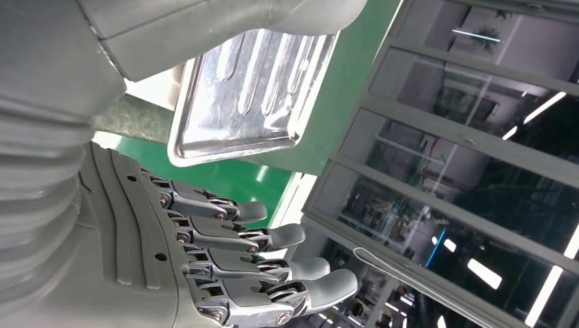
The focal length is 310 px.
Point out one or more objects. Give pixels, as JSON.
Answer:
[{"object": "tray", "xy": [239, 96]}]

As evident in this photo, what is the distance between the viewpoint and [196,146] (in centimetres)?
25.1
